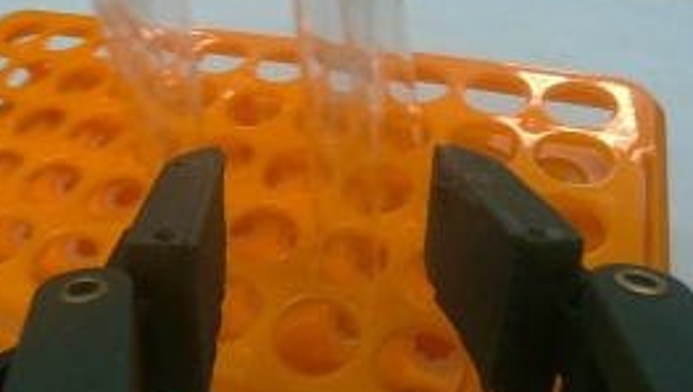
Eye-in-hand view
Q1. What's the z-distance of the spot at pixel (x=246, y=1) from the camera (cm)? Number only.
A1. 31.9

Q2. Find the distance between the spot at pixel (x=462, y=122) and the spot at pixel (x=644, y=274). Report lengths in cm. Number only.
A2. 9.5

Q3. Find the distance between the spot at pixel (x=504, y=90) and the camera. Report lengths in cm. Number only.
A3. 18.0

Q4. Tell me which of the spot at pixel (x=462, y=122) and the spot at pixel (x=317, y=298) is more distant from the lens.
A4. spot at pixel (x=462, y=122)

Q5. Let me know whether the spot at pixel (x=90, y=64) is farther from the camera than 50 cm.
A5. Nope

